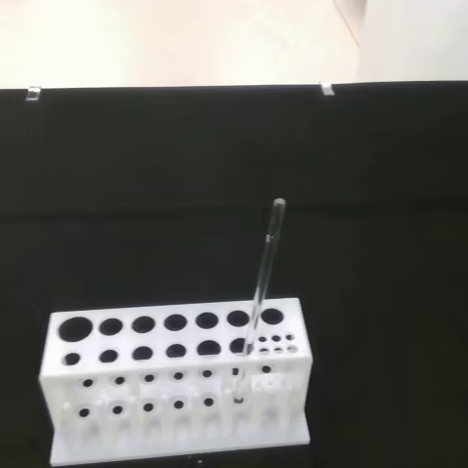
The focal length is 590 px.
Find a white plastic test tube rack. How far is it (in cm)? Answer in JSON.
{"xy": [174, 391], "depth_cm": 57.5}
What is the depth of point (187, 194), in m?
0.828
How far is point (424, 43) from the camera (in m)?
1.472
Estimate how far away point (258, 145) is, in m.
0.932
